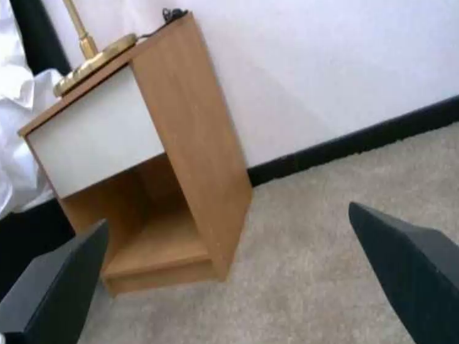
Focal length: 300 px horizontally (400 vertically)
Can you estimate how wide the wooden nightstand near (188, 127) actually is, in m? Best guess: 0.50m.
